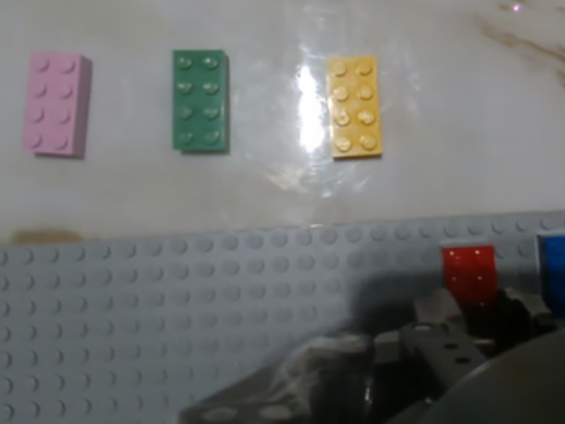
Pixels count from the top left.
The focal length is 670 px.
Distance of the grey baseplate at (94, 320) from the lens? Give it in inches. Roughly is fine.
approximately 8in

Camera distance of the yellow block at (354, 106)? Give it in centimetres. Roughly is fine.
approximately 22cm

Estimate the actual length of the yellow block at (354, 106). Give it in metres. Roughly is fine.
approximately 0.03m

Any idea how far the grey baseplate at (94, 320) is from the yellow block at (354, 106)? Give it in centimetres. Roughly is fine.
approximately 11cm

